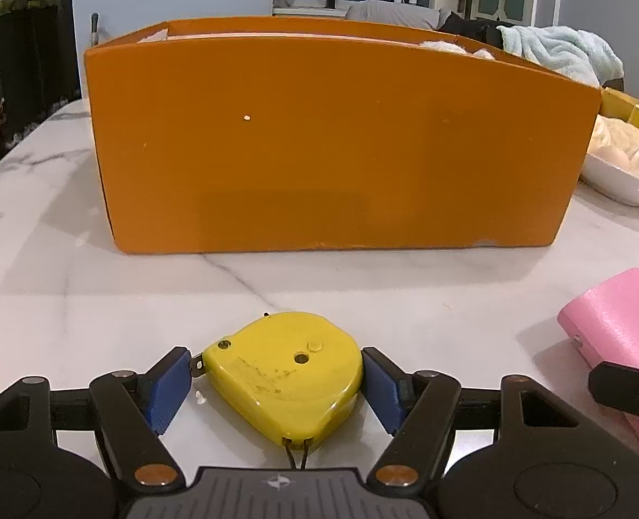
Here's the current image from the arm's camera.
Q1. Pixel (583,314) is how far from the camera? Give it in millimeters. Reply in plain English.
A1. In camera coordinates, pixel (583,314) has a depth of 150 millimeters.

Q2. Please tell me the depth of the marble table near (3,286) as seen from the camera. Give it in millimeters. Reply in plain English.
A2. The depth of the marble table near (3,286) is 168 millimeters.

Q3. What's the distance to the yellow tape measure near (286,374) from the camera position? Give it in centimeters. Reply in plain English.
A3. Relative to the camera, the yellow tape measure near (286,374) sits at a depth of 12.3 centimeters.

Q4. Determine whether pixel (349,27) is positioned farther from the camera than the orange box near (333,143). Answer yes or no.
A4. yes

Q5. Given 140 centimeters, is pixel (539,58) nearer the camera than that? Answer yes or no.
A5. yes

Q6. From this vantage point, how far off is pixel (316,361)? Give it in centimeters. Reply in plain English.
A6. From the lens, pixel (316,361) is about 12.7 centimeters away.

